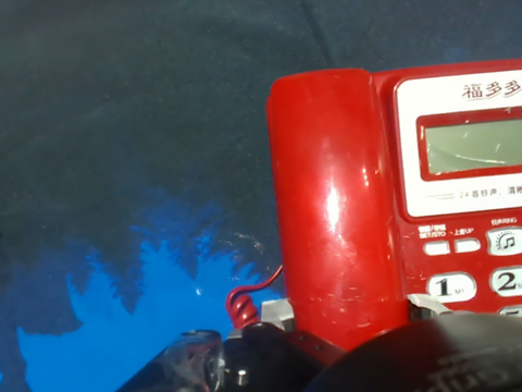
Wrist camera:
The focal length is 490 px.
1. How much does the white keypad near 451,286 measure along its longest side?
Approx. 0.024 m
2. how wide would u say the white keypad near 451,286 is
Approx. 0.014 m
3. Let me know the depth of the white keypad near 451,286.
Approx. 0.239 m
